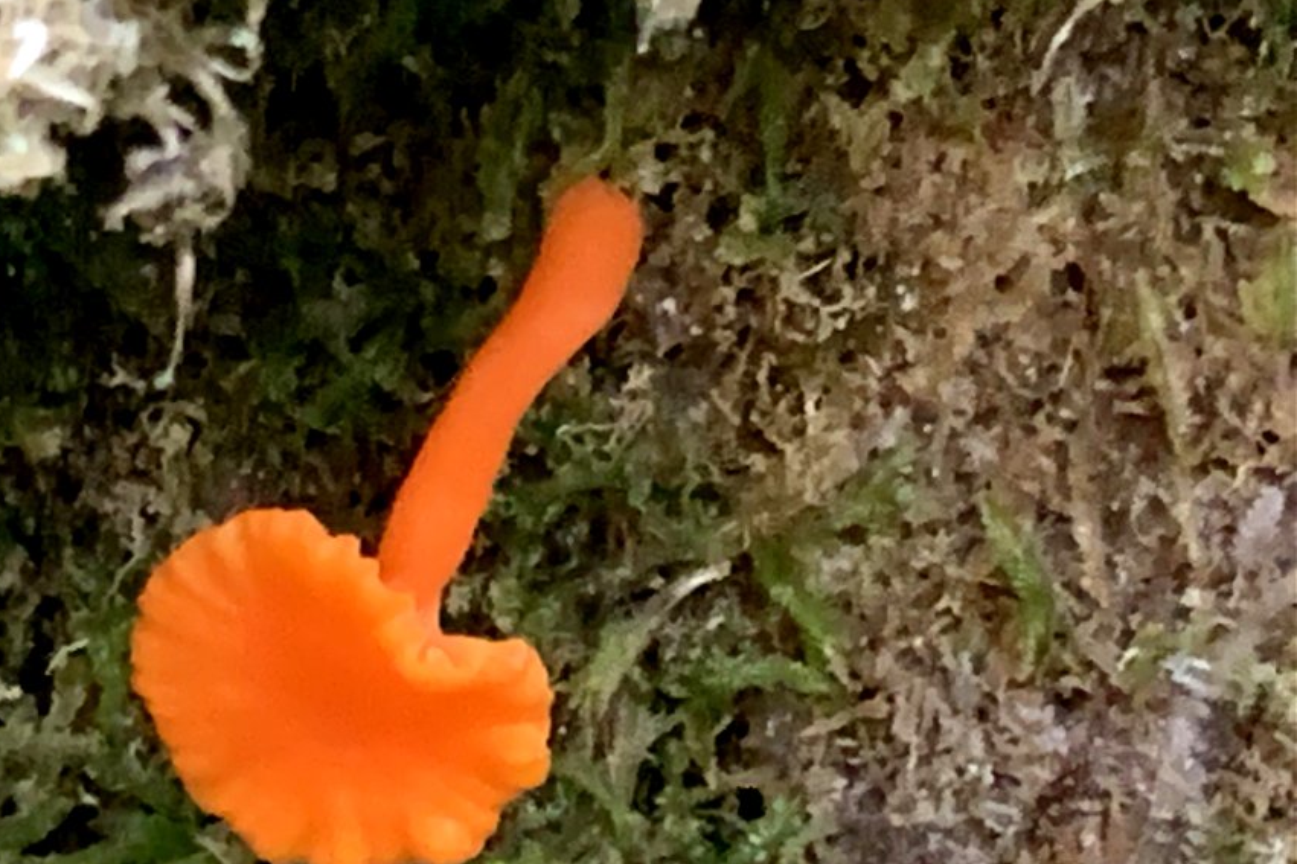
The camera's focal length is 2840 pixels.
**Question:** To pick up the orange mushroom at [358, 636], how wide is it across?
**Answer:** Approximately 1.6 centimetres.

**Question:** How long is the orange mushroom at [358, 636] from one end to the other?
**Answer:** Approximately 3.0 centimetres.

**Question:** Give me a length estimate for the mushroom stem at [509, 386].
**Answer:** Approximately 1.8 centimetres.

